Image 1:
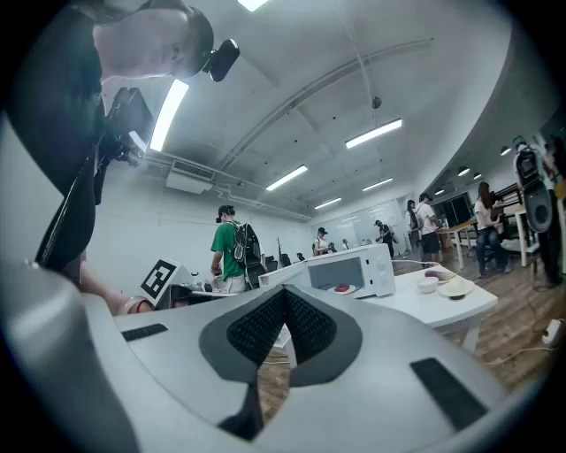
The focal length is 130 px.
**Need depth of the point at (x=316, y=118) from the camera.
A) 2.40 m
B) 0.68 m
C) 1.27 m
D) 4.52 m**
A

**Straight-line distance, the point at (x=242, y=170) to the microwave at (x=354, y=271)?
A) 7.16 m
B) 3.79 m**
B

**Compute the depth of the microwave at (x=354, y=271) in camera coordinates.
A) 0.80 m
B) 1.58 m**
A

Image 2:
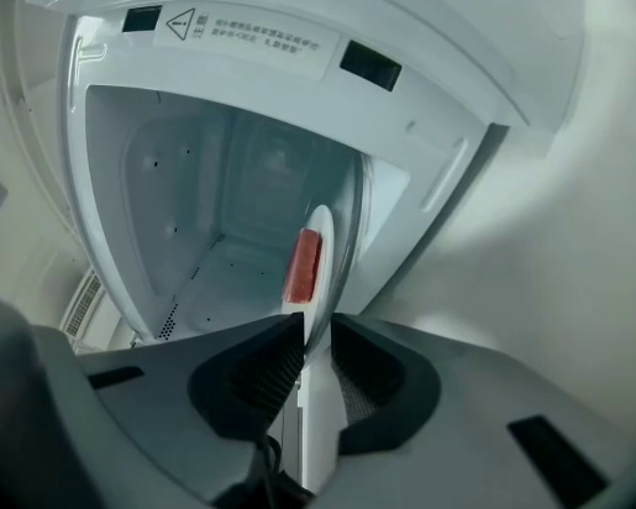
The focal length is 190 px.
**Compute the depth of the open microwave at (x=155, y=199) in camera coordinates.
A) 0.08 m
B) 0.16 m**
B

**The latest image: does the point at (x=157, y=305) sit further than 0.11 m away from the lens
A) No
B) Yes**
B

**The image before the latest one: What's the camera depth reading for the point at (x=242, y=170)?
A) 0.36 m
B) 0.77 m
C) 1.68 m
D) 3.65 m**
D

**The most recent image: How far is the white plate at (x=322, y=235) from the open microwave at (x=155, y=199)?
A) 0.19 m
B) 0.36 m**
A

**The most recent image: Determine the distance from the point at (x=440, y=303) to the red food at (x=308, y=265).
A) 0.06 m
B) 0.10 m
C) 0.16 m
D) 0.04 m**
B

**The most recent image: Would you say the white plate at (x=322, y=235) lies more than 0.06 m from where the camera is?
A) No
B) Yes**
B

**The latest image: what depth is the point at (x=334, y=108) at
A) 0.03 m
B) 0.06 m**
B

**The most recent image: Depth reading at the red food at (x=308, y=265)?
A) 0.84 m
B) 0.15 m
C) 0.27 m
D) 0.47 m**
B

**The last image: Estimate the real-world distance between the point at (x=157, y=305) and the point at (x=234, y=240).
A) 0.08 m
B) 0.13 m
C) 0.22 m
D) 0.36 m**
C

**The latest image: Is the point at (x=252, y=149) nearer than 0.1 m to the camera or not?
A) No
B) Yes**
A

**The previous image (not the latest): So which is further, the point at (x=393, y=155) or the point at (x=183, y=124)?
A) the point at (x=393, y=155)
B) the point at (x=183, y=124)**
A

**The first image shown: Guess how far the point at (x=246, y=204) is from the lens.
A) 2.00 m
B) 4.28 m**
B

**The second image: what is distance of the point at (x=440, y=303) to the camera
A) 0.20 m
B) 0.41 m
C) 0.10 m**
C

